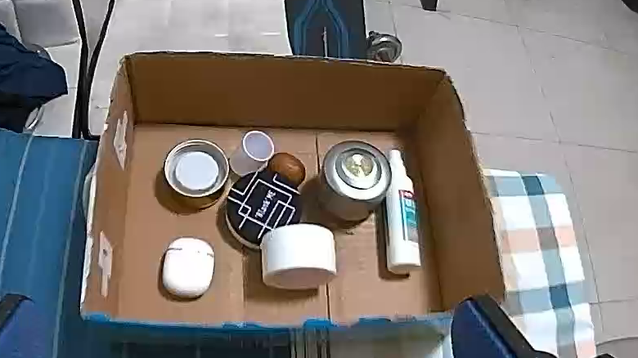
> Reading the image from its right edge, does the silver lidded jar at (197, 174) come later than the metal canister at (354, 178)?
yes
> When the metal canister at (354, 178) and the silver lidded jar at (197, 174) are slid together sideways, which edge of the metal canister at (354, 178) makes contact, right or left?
left
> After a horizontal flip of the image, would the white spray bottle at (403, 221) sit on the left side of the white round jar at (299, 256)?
yes
